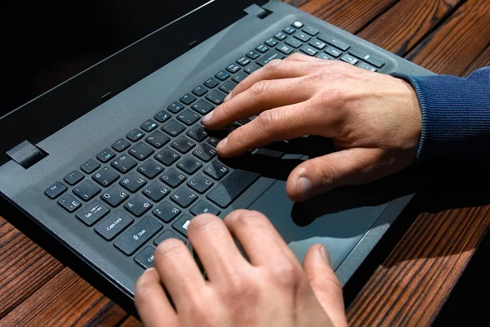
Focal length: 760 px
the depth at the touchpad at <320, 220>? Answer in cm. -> It's 72.2 cm away.
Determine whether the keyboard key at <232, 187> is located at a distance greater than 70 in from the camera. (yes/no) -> No.
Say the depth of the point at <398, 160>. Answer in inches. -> Roughly 30.0 in from the viewpoint.
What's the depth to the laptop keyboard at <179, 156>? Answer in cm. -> About 76.2 cm.
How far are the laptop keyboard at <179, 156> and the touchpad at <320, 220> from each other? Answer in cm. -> Looks like 15.5 cm.
